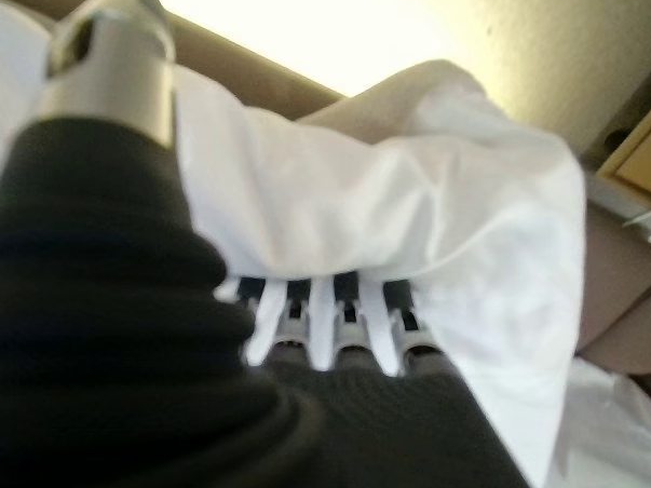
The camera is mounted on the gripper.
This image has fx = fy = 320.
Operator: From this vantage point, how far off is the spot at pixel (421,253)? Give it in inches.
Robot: 5.7 inches
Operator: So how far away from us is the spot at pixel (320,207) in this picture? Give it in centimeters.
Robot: 13.3 centimeters
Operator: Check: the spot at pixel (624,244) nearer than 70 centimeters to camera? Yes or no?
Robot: yes
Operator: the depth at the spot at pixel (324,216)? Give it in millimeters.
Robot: 134 millimeters
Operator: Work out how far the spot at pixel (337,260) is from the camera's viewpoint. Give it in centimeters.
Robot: 13.5 centimeters
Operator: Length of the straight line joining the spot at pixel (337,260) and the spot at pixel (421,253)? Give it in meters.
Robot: 0.038 meters
